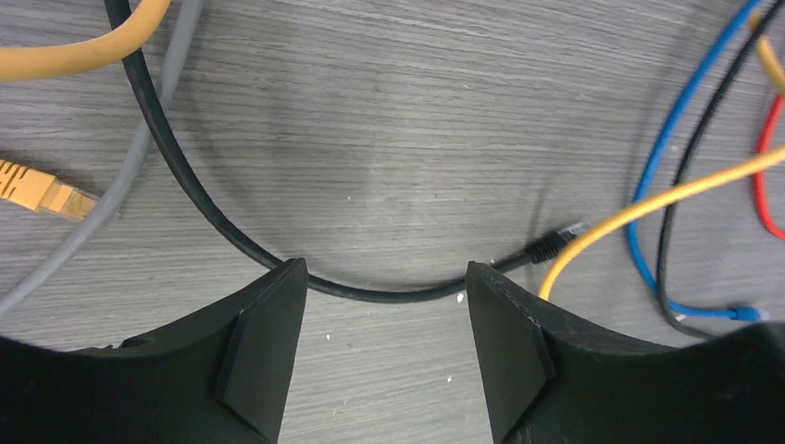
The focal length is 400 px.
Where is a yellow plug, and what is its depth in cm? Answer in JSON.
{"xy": [31, 187], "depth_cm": 13.7}
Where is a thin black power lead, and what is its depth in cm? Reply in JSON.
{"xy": [702, 127], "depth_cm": 24.1}
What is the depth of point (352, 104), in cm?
17.7
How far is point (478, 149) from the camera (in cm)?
20.8
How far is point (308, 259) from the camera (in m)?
0.196
